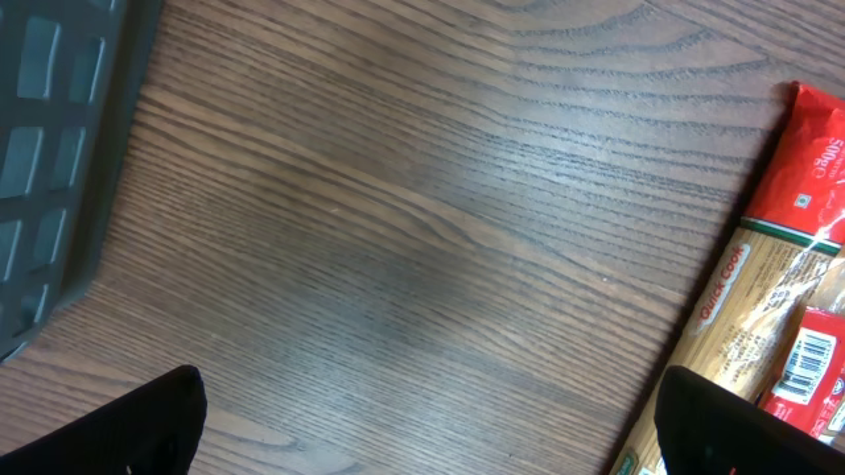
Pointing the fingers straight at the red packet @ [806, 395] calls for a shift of 7 inches to the right and 3 inches down.
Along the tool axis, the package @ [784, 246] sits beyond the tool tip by 4 inches.
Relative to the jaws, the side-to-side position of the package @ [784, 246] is 7 inches to the right.
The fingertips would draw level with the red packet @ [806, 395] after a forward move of 3 inches.
